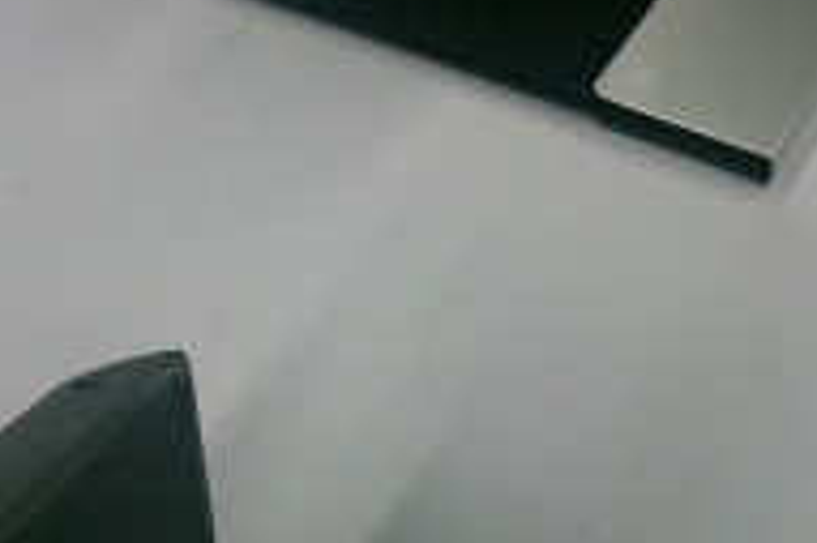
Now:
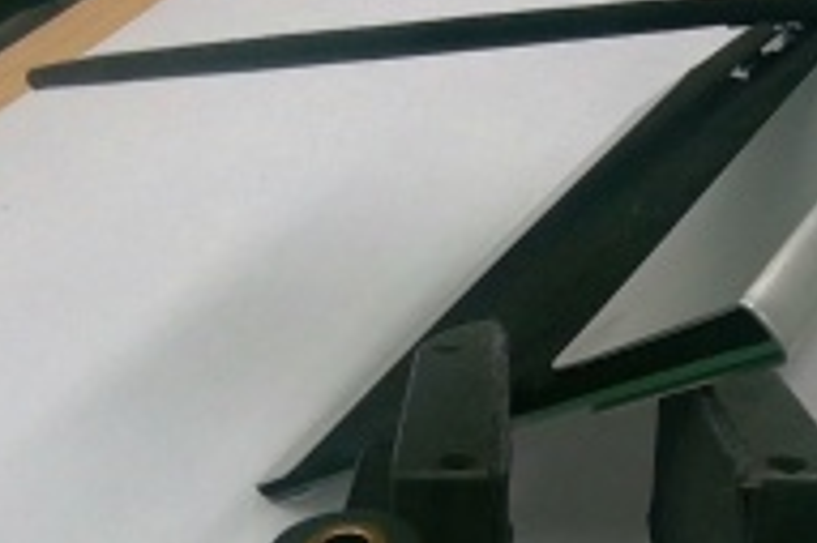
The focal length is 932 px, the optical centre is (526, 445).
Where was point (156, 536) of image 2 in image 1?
out of view
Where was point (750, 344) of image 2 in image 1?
on the gripper
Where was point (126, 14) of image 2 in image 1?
out of view
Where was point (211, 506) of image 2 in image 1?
out of view
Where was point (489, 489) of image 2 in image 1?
on the gripper
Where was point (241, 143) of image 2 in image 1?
out of view
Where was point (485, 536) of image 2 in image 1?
on the gripper
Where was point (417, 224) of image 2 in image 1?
out of view
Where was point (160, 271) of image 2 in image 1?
out of view
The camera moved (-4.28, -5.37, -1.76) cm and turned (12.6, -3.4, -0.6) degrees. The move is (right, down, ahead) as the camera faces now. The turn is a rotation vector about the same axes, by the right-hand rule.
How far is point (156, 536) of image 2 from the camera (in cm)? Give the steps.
Same point in image 1: out of view, so can't triangulate
Estimated depth ≈ 21.0 cm
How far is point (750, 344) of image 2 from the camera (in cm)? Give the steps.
Same point in image 1: it moves with the camera, so can't triangulate
Estimated depth ≈ 9.0 cm
